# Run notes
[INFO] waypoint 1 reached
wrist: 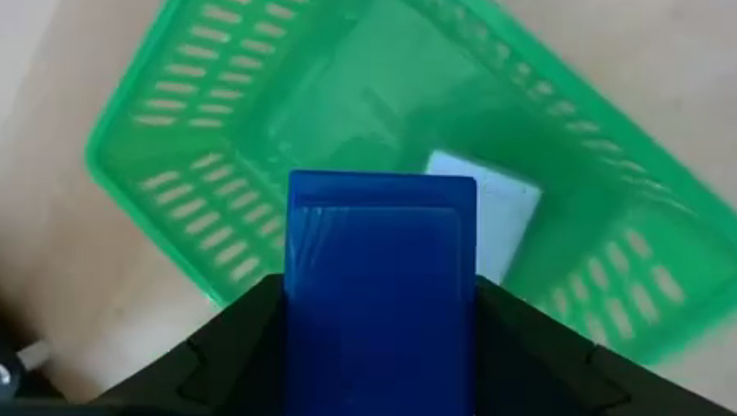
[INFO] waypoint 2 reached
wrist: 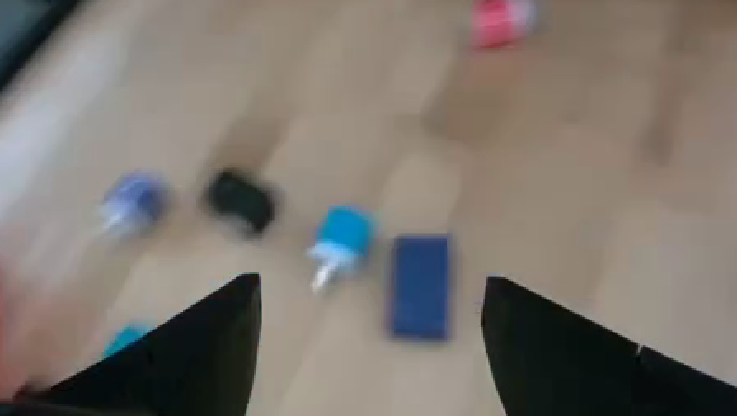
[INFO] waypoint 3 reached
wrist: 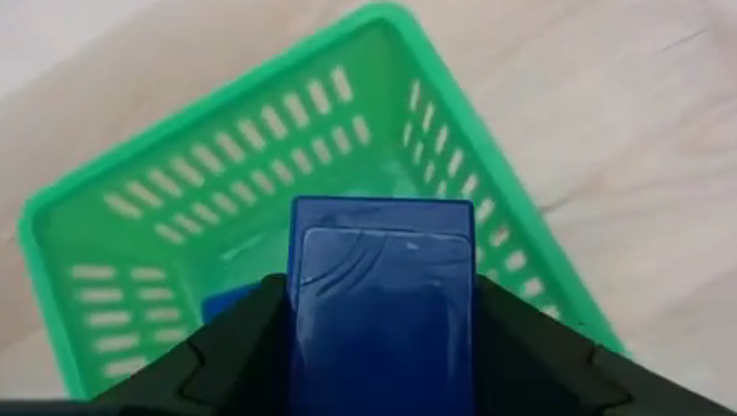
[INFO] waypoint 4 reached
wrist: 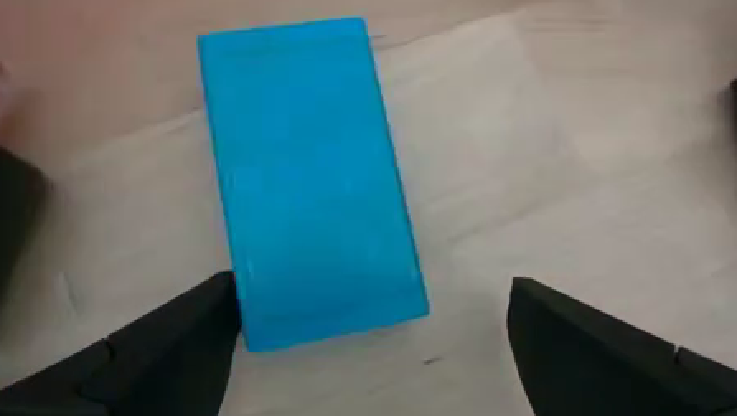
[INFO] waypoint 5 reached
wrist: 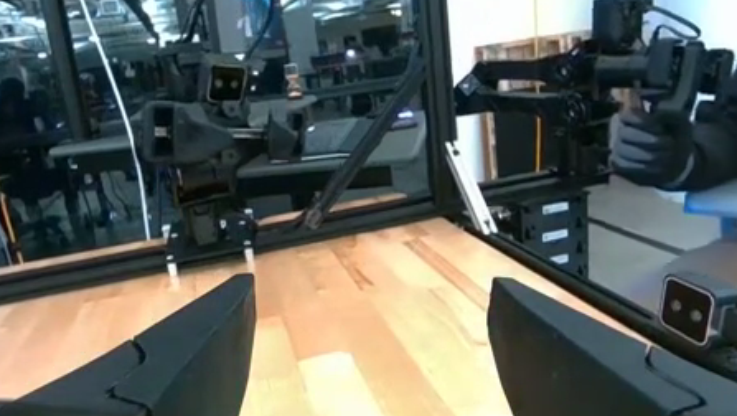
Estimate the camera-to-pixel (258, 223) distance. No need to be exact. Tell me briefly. 82 cm from the camera.
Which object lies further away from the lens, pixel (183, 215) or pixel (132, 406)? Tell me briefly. Pixel (183, 215), by depth.
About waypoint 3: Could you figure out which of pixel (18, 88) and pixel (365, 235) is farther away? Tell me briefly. Probably pixel (18, 88).
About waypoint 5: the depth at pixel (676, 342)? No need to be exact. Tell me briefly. About 45 cm.
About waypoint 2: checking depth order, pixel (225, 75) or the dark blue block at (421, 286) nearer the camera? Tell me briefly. It looks like the dark blue block at (421, 286) is nearer.
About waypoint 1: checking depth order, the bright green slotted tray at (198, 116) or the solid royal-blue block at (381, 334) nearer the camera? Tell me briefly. The closer one is the solid royal-blue block.
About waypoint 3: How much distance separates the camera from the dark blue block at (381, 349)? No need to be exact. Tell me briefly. Looks like 9 cm.
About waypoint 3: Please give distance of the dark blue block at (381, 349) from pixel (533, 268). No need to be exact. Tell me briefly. Roughly 5 cm.
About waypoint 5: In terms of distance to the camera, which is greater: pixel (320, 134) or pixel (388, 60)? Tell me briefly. Pixel (388, 60) is further away.
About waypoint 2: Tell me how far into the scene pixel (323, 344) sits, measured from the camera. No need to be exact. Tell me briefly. It's about 33 cm away.
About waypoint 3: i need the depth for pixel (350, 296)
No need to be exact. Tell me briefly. About 9 cm.
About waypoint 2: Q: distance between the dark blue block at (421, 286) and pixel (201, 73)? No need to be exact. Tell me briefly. 28 cm
